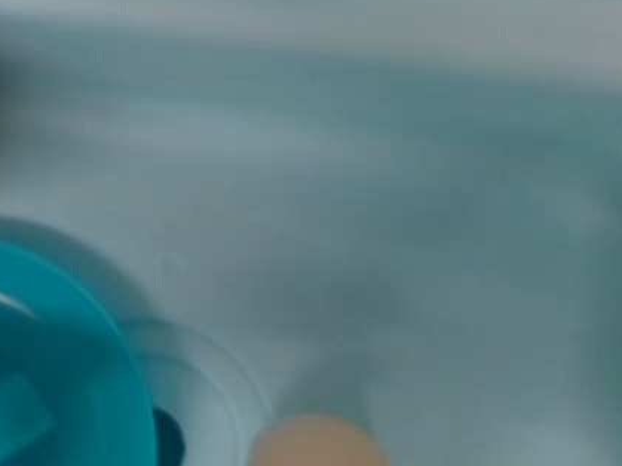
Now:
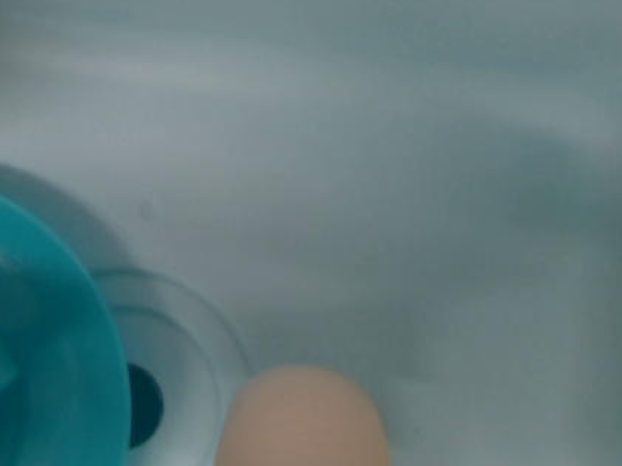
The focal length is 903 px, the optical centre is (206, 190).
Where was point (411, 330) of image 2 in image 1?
[414, 375]
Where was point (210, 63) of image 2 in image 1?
[225, 129]
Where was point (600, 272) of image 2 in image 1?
[587, 321]
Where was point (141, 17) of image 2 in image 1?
[164, 91]
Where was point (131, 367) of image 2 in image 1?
[155, 411]
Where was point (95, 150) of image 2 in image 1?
[120, 210]
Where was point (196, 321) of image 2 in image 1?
[215, 368]
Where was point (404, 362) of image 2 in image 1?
[408, 405]
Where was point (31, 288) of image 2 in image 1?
[63, 340]
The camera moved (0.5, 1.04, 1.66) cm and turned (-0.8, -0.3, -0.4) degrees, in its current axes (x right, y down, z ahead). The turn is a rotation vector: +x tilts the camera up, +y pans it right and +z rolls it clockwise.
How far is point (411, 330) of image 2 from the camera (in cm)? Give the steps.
In image 1: (414, 375)
Lens distortion: small
With the camera's turn undone = (414, 375) rotated by (0.8, 0.3, 0.4) degrees = (417, 364)
Parallax in y = 364 − 330 = 34 px
Pixels from centre = 364 − 190 = 174 px
Depth = (focal length × move down − pixels from centre × move ahead) / parallax = (903 × 1.04 − 174 × 1.66) / 34 = (939.12 − 288.84) / 34 = 650.28 / 34 = 19.1 cm
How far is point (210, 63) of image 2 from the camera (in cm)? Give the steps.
In image 1: (225, 129)
Lens distortion: small
With the camera's turn undone = (225, 129) rotated by (0.8, 0.3, 0.4) degrees = (230, 116)
Parallax in y = 116 − 63 = 53 px
Pixels from centre = 116 − 190 = -74 px
Depth = (focal length × move down − pixels from centre × move ahead) / parallax = (903 × 1.04 − (-74) × 1.66) / 53 = (939.12 − (-122.84)) / 53 = 1061.96 / 53 = 20.0 cm
